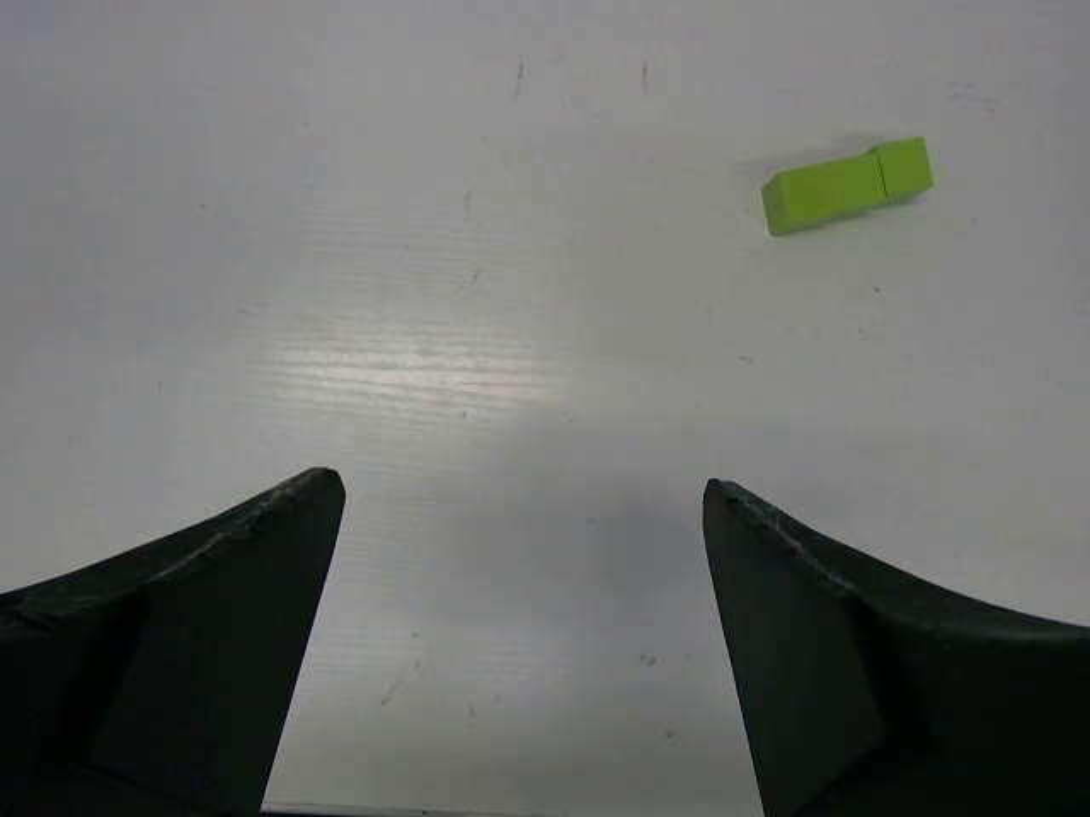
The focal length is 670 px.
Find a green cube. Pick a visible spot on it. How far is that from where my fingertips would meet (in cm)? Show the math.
Where the fingertips would meet: at (517, 489), depth ≈ 14.9 cm
Green cube: at (906, 165), depth ≈ 32.1 cm
Forward = object depth - fingertip depth = 32.1 - 14.9 = 17.2 cm
Right of the fingertips ≈ 18.2 cm
Down from the fingertips ≈ -13.7 cm
Distance = √(forward² + right² + down²) = √(17.2² + 18.2² + (-13.7)²) = 28.5 cm
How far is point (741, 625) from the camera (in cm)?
12.0
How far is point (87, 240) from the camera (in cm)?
33.1
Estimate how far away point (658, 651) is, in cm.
33.9
